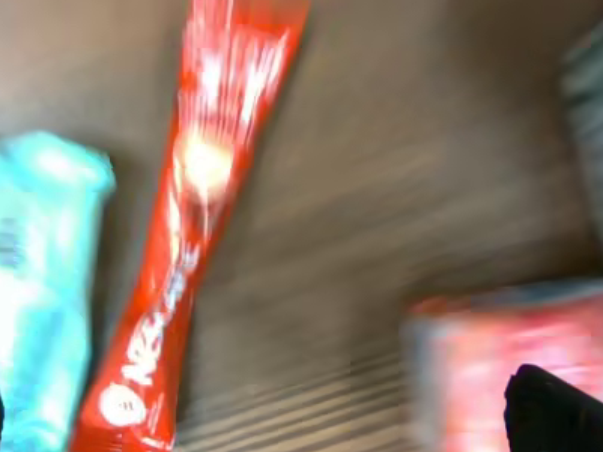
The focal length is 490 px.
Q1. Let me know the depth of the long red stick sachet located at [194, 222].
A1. About 156 millimetres from the camera.

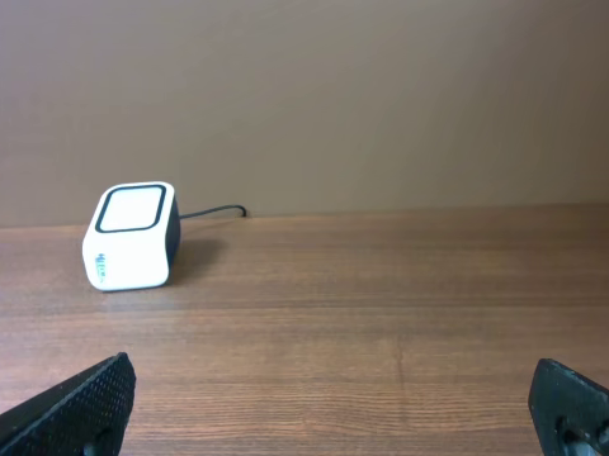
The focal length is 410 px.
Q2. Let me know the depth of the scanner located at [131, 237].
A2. About 464 millimetres from the camera.

